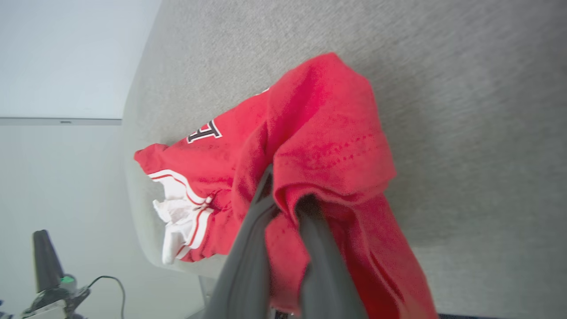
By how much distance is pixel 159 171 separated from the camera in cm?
31.9

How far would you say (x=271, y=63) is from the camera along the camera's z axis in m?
0.19

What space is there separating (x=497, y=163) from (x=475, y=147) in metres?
0.01

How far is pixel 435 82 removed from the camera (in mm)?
117

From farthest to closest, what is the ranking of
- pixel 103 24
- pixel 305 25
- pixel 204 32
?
pixel 103 24 → pixel 204 32 → pixel 305 25

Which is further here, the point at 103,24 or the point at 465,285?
the point at 103,24

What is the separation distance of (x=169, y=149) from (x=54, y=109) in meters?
0.99

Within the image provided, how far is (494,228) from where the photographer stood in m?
0.11

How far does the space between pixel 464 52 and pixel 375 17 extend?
5.4cm

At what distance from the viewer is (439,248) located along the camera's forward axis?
5.03 inches

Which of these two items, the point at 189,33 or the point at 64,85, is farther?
the point at 64,85

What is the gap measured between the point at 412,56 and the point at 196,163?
0.23 m

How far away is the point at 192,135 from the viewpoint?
274 millimetres

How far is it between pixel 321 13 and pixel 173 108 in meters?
0.27

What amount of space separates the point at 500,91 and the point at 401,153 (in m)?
0.06

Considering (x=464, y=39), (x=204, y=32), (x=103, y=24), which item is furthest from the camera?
(x=103, y=24)

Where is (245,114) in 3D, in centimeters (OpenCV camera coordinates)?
(-3.4, -3.9, 20.2)

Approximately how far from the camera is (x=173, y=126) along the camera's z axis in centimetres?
33.7

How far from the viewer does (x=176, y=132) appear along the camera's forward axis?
0.33 m

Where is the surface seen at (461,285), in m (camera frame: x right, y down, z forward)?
(0.106, 0.077, 0.122)

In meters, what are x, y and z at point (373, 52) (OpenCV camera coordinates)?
(0.057, -0.065, 0.134)

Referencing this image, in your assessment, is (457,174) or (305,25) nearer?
(457,174)

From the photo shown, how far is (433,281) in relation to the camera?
131 millimetres
